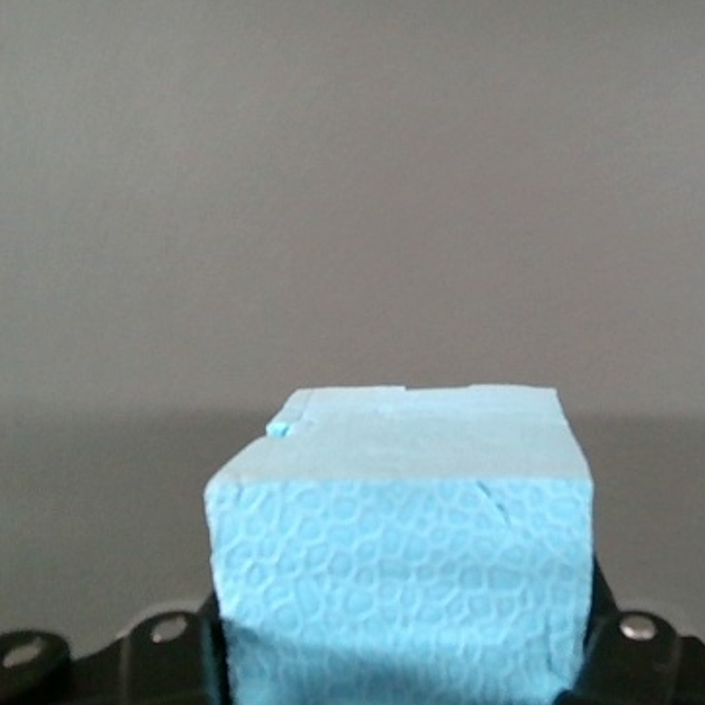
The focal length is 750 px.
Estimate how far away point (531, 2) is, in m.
0.29
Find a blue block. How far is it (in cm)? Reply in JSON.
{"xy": [401, 533], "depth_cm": 11.0}
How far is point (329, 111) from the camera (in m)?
0.29
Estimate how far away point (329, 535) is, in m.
0.11
